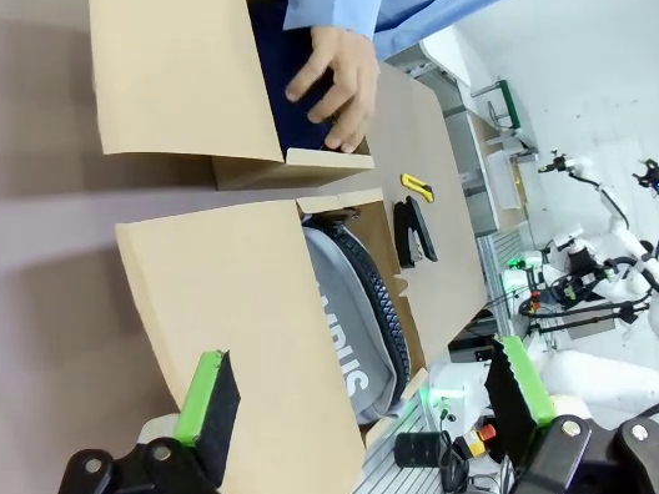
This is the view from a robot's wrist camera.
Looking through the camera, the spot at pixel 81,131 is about 31.6 cm away.
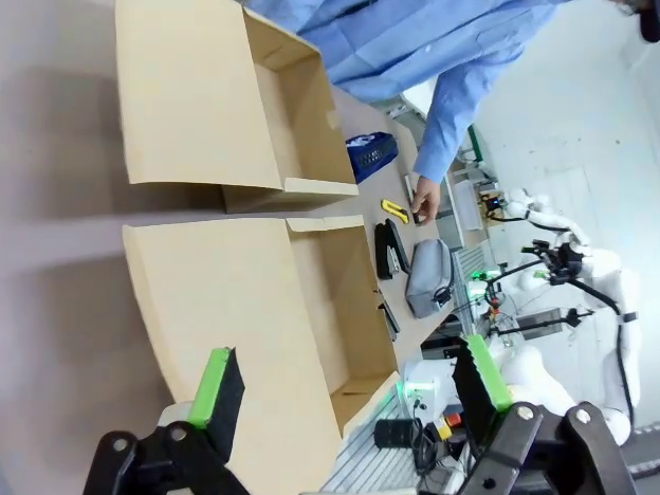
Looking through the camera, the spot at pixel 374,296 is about 54.9 cm away.
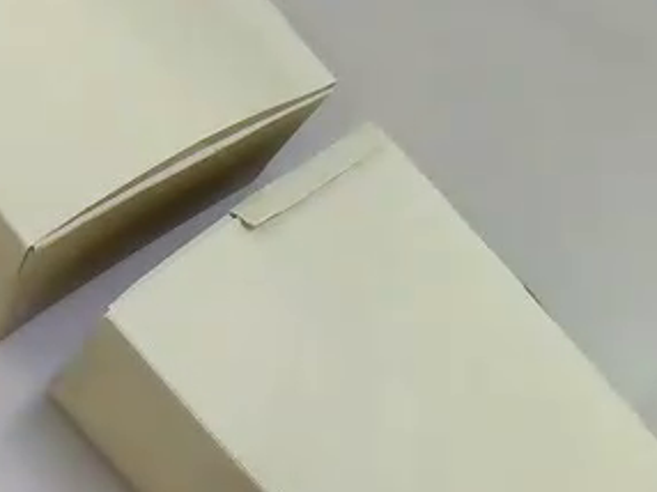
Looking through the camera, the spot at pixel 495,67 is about 65.8 cm away.
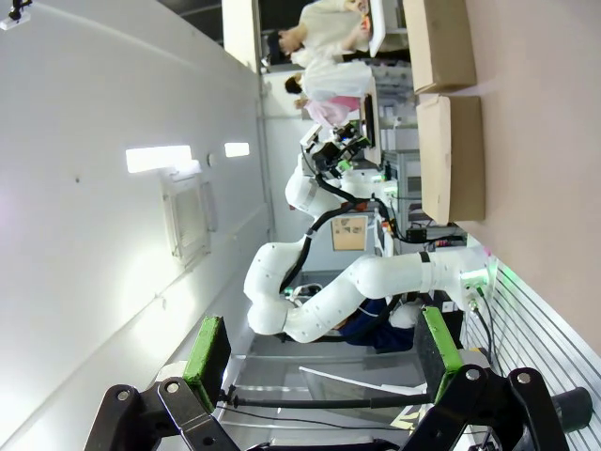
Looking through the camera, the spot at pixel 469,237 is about 100.3 cm away.
